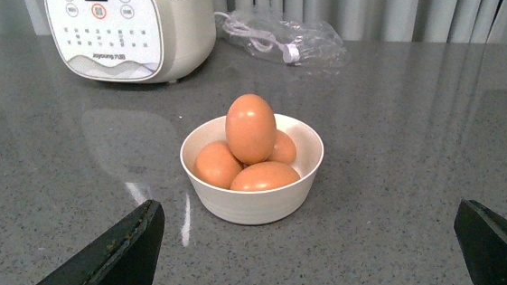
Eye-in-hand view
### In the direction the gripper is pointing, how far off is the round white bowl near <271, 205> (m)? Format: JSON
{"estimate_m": 0.130}

